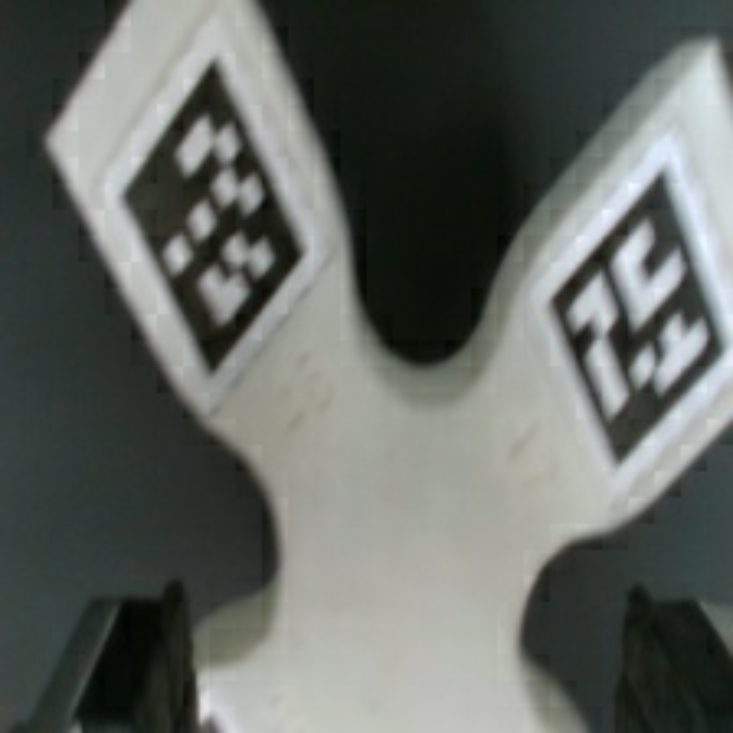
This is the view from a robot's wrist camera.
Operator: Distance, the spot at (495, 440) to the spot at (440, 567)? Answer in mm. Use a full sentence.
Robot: A straight line from the spot at (495, 440) to the spot at (440, 567) would be 15 mm long.
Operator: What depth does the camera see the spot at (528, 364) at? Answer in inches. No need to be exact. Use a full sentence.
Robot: The spot at (528, 364) sits 3 in from the camera.
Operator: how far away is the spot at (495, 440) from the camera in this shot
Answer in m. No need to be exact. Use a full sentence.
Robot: The spot at (495, 440) has a depth from the camera of 0.08 m.
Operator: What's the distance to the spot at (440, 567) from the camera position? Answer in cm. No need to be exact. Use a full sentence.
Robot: From the viewpoint of this photo, the spot at (440, 567) is 8 cm away.
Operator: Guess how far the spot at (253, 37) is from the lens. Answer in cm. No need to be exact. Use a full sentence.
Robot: From the viewpoint of this photo, the spot at (253, 37) is 7 cm away.
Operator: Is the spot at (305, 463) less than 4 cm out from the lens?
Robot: No.
